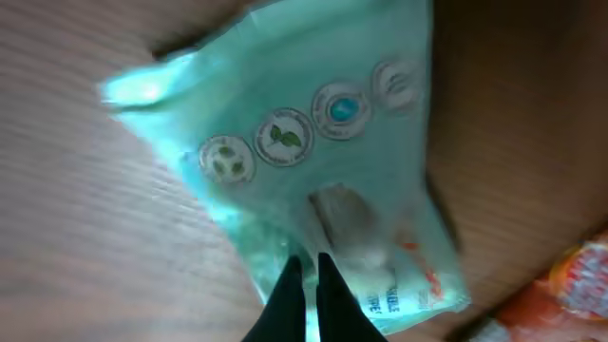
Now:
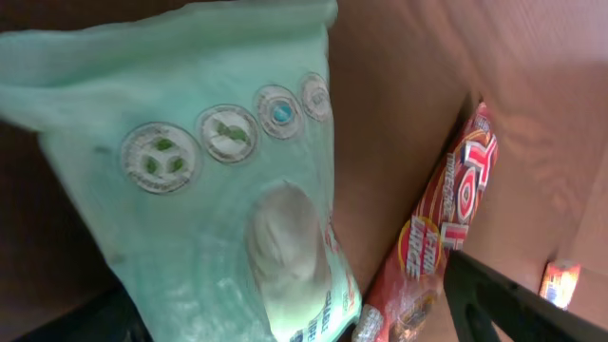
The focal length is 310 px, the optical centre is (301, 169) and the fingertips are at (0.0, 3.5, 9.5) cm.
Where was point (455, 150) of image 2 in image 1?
out of view
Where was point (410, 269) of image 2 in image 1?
[574, 301]
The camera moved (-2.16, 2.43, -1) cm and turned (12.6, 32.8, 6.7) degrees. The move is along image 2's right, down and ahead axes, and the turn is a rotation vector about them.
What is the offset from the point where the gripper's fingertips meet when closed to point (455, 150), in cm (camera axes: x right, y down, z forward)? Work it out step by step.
In image 1: out of view, so can't triangulate
Estimated depth ≈ 17.7 cm
Right of the camera = (x - centre x) * depth / focal length = (455 - 301) * 17.7 / 310 = 8.8 cm
Down from the camera = (y - centre y) * depth / focal length = (150 - 169) * 17.7 / 310 = -1.1 cm
From the fingertips = (right, down, depth) - fingertips = (8.8, -1.1, 17.7) - (0.0, 3.5, 9.5) = (8.8, -4.6, 8.2) cm
Between the fingers? no
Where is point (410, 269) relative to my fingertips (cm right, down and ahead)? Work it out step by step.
In image 1: (574, 301)
Lens distortion: small
Without the rotation = (574, 301) rotated by (-12.6, -32.8, -6.7) degrees = (373, 323)
Parallax in y = 323 - 269 = 54 px
Pixels from centre = 323 - 169 = 154 px
Depth = (focal length * move down - pixels from centre * move ahead) / parallax = (310 * 2.43 - 154 * (-1)) / 54 = (753.3 - (-154)) / 54 = 907.3 / 54 = 16.8 cm
Right of the camera = (x - centre x) * depth / focal length = (410 - 301) * 16.8 / 310 = 5.9 cm
Down from the camera = (y - centre y) * depth / focal length = (269 - 169) * 16.8 / 310 = 5.4 cm
From the fingertips = (right, down, depth) - fingertips = (5.9, 5.4, 16.8) - (0.0, 3.5, 9.5) = (5.9, 1.9, 7.3) cm
Between the fingers? no
